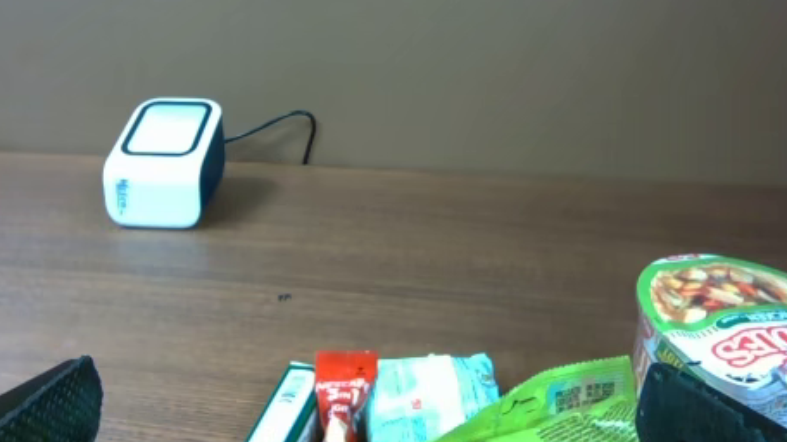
Question: Looking at the image, is the red packet at (346,375) situated on the gripper's left or right?
Answer: Left

Question: In the direction the fingers point, how far is the red packet at (346,375) ahead of the jaws? No need to be exact.
Answer: ~155 millimeters

